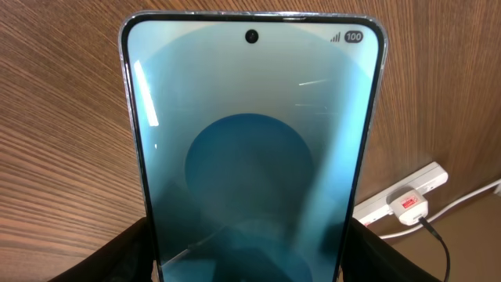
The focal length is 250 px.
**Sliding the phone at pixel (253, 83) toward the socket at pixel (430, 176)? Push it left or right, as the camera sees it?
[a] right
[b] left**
a

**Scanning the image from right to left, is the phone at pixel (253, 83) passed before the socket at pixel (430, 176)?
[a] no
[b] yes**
a

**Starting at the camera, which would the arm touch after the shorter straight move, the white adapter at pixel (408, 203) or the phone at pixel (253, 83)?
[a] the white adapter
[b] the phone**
b

